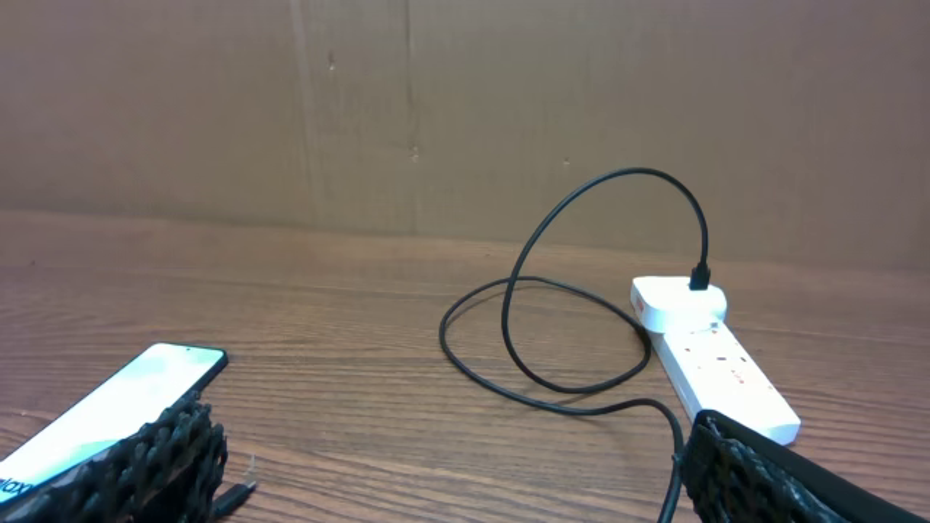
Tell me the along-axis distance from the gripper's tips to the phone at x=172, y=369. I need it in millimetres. roughly 236 millimetres
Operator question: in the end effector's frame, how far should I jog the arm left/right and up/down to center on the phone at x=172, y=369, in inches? left by 9.3 inches, then down by 6.7 inches
